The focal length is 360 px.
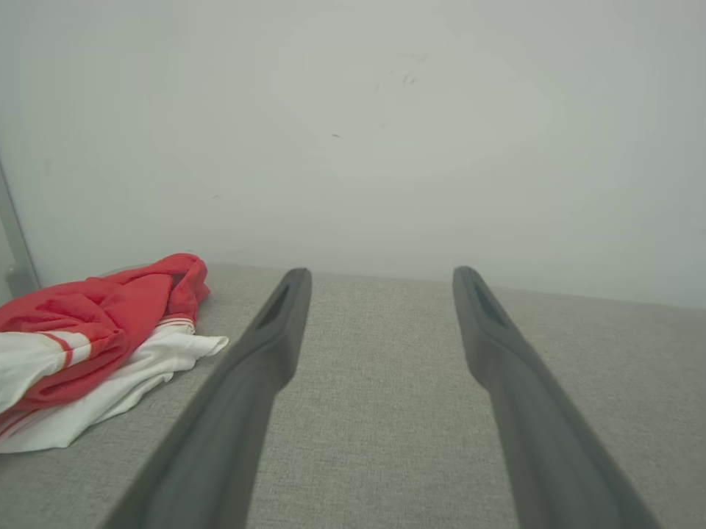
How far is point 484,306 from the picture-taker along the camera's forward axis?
0.09 meters

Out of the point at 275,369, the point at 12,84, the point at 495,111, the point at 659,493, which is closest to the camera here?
the point at 275,369

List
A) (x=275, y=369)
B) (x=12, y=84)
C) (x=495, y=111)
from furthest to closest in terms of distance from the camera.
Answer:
(x=12, y=84), (x=495, y=111), (x=275, y=369)

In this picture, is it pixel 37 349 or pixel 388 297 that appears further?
pixel 388 297

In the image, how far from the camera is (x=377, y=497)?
0.22m

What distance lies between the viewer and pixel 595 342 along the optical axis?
1.167ft

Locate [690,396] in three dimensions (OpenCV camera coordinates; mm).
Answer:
(301, 120, 285)

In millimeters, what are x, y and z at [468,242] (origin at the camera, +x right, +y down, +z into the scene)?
(202, -39, 616)

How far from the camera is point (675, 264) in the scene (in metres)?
0.58

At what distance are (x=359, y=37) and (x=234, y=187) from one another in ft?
1.03

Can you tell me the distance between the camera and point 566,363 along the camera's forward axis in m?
0.33

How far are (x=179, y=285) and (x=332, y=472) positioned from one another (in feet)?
0.77

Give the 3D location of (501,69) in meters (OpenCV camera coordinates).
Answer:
(0.218, -0.288, 0.499)

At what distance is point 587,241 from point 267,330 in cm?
66.1

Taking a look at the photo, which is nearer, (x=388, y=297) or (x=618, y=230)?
(x=388, y=297)

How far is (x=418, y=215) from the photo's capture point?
609mm

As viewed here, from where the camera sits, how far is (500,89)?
0.51 m

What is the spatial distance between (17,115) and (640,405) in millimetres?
958

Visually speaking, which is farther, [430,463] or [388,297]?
[388,297]

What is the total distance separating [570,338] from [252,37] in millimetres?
586

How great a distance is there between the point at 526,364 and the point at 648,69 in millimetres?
643

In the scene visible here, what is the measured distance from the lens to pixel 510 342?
0.07m

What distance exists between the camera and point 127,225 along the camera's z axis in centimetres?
69.8
